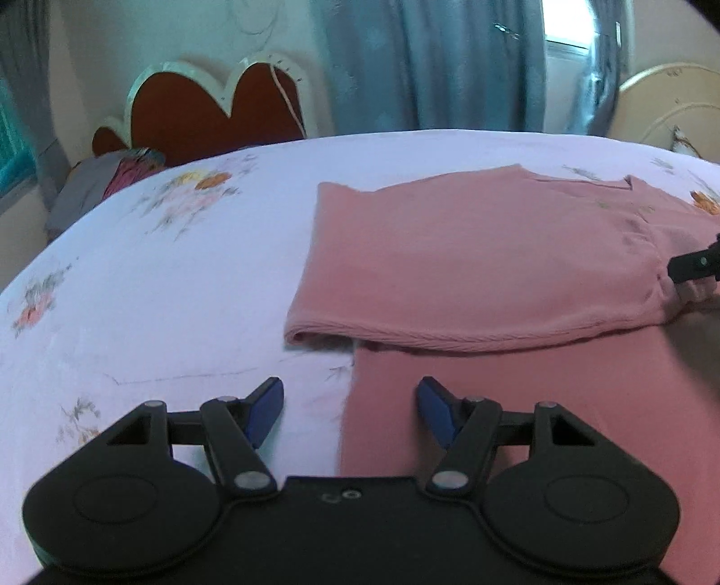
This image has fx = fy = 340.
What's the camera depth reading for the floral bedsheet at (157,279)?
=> 0.263 m
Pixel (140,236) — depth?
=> 0.337 m
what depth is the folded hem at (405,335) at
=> 0.167 m
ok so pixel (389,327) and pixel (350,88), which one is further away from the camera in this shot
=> pixel (350,88)
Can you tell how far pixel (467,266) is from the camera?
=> 0.208 m
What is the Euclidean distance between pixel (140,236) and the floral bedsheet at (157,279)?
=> 0.124 m
